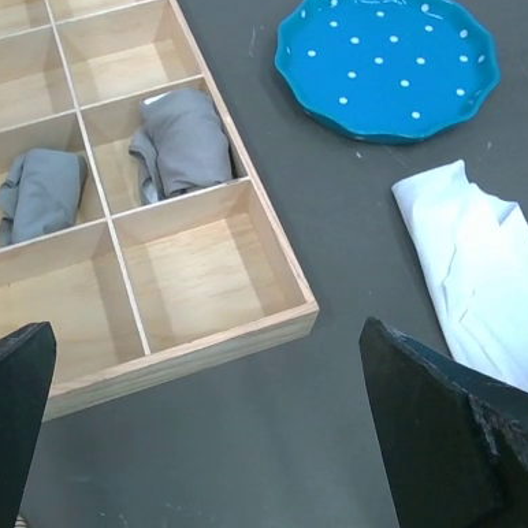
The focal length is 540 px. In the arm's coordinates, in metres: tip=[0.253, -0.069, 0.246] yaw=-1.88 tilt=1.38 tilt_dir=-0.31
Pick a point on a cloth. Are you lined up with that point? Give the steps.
Cloth: at (505, 323)
Going straight down, the gripper lands at: (225, 466)
Offset right in the picture ≈ 0.206 m
Offset up in the picture ≈ 0.096 m
Picture right, in the arm's axes = (cos(yaw), sin(yaw)) = (cos(-1.88), sin(-1.88)) = (-0.304, -0.953)
Picture up, in the arm's axes = (-sin(yaw), cos(yaw)) = (0.953, -0.304)
Move = offset right × picture right + offset up × picture up = 0.206 × (-0.304, -0.953) + 0.096 × (0.953, -0.304) = (0.029, -0.226) m
Target = tip + move = (0.253, -0.069) + (0.029, -0.226) = (0.282, -0.295) m
Length of the move = √(0.029² + (-0.226)²) = 0.228 m
Lined up (within 0.02 m)? 0.228 ≥ 0.02, so no
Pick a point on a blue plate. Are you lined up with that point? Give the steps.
Blue plate: at (387, 60)
Going straight down, the gripper lands at: (225, 466)
Offset right in the picture ≈ 0.159 m
Offset up in the picture ≈ 0.351 m
Picture right, in the arm's axes = (cos(yaw), sin(yaw)) = (cos(-1.88), sin(-1.88)) = (-0.304, -0.953)
Picture up, in the arm's axes = (-sin(yaw), cos(yaw)) = (0.953, -0.304)
Move = offset right × picture right + offset up × picture up = 0.159 × (-0.304, -0.953) + 0.351 × (0.953, -0.304) = (0.286, -0.258) m
Target = tip + move = (0.253, -0.069) + (0.286, -0.258) = (0.539, -0.327) m
Length of the move = √(0.286² + (-0.258)²) = 0.385 m
Lined up (within 0.02 m)? 0.385 ≥ 0.02, so no
